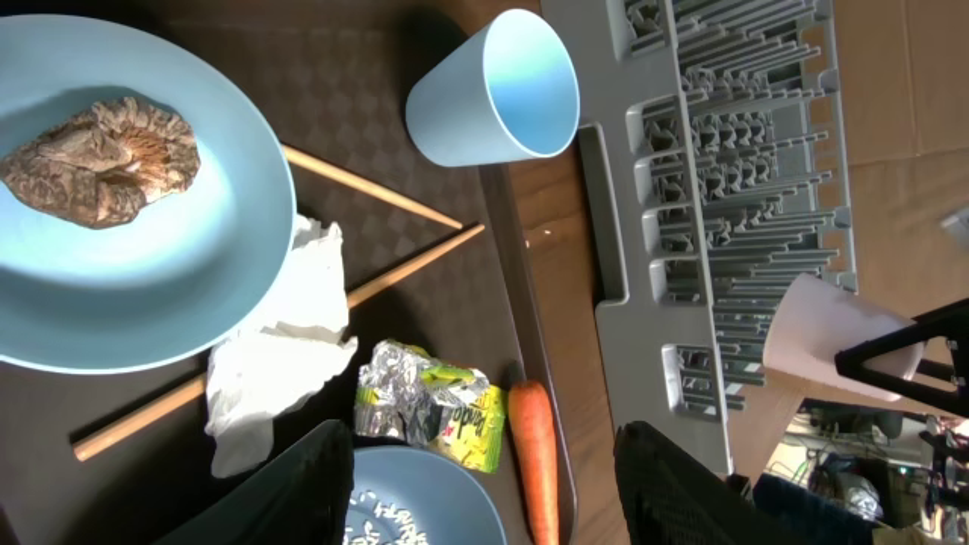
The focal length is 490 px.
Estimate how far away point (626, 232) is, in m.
0.397
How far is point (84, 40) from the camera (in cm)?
16.7
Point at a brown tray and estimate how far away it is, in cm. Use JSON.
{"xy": [324, 59], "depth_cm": 26.9}
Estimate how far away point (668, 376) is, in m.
0.405
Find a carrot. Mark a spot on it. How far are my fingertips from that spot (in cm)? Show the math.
Where the fingertips would meet: at (483, 447), depth ≈ 9.5 cm
Carrot: at (530, 406), depth ≈ 33.7 cm
Forward = object depth − fingertip depth = 33.7 − 9.5 = 24.2 cm
Right of the fingertips ≈ 3.0 cm
Down from the fingertips ≈ 5.7 cm
Total distance = √(forward² + right² + down²) = √(24.2² + 3.0² + 5.7²) = 25.0 cm
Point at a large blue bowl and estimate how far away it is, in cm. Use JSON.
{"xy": [123, 295], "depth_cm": 19.8}
